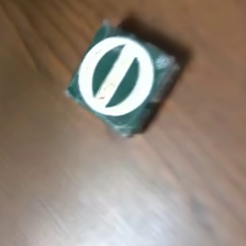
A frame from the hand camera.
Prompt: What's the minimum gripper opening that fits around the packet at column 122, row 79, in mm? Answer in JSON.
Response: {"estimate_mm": 66}

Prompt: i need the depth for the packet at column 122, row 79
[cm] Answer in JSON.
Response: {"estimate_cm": 25}

